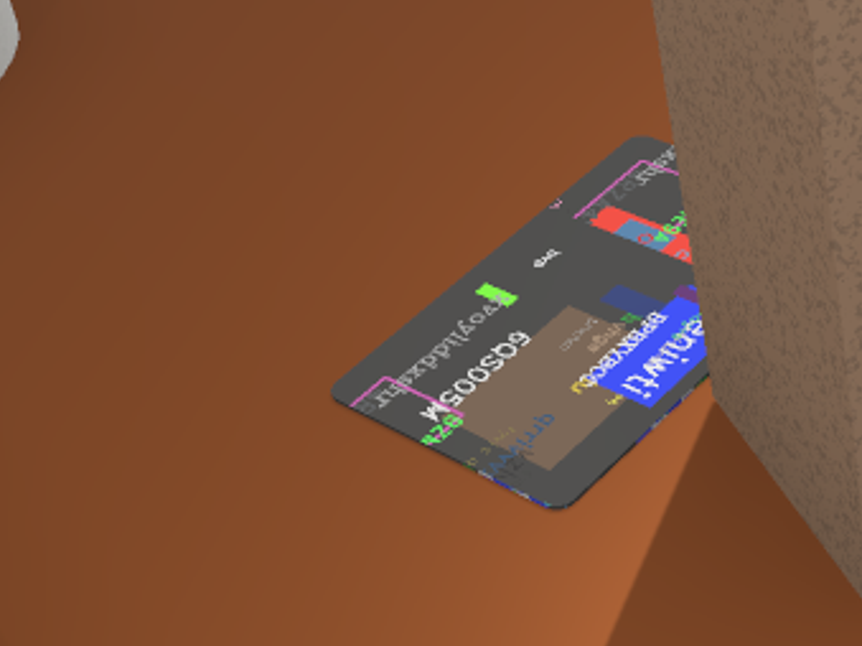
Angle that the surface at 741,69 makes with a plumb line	0 degrees
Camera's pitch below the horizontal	38 degrees
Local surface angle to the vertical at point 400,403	90 degrees
